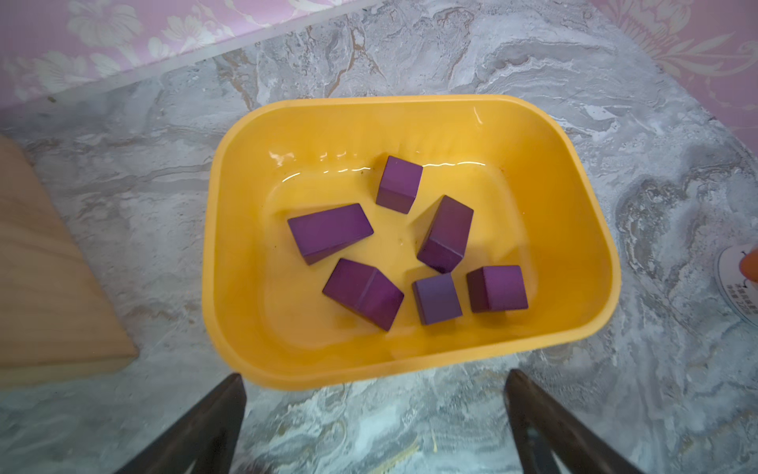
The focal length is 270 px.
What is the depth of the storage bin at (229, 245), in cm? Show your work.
Real size ≈ 24.5 cm
Edge pixels: (203, 262), (593, 193)
Apparent size = √((593 − 203)² + (262 − 193)²) = 396 px
Depth = focal length × real size / apparent size = 270 × 24.5 / 396 = 16.7 cm
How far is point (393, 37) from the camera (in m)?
0.305
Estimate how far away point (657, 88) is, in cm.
32.6
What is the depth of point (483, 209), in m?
0.241
